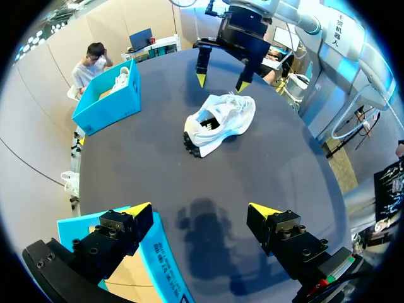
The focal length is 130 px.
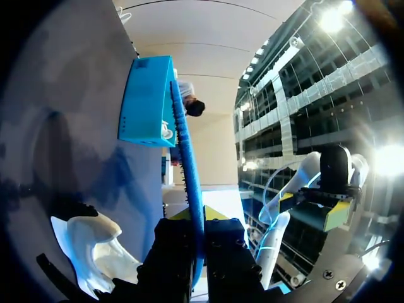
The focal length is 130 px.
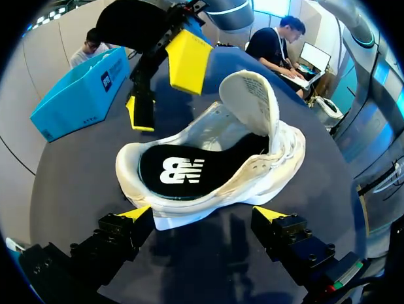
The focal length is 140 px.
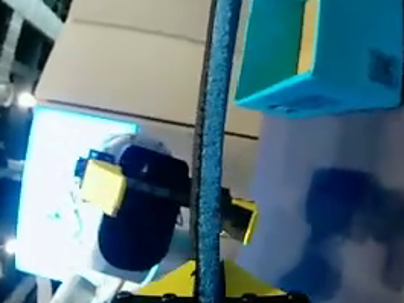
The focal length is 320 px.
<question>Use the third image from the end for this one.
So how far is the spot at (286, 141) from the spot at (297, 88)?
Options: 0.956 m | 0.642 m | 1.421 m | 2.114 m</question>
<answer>2.114 m</answer>
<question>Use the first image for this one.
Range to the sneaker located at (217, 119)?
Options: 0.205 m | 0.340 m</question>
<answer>0.340 m</answer>
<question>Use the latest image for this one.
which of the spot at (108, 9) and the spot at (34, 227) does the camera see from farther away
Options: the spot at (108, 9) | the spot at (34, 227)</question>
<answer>the spot at (108, 9)</answer>
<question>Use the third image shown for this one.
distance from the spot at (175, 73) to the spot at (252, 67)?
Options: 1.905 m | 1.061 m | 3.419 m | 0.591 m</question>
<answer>0.591 m</answer>
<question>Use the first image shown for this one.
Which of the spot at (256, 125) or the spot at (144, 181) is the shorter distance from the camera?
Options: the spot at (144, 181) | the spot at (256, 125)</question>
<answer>the spot at (144, 181)</answer>
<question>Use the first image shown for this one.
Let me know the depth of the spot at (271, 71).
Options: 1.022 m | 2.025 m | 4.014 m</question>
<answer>1.022 m</answer>
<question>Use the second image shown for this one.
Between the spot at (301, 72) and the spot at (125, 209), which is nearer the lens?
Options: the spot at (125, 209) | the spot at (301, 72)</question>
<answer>the spot at (125, 209)</answer>
